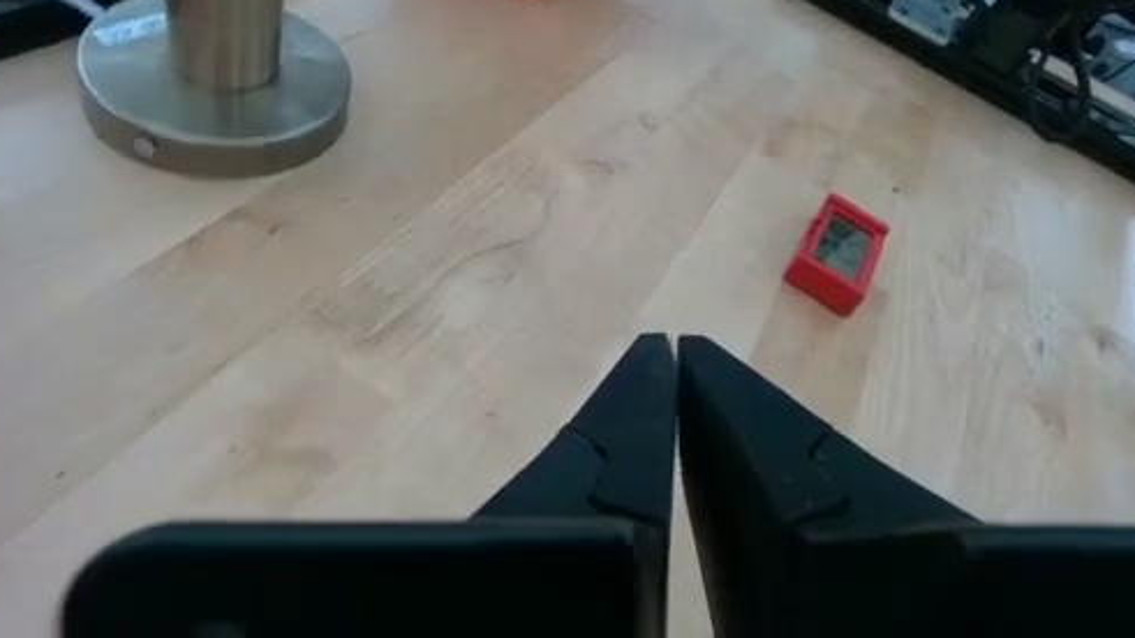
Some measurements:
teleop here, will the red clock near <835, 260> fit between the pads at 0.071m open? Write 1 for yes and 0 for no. 1
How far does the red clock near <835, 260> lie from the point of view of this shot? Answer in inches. 13.5in
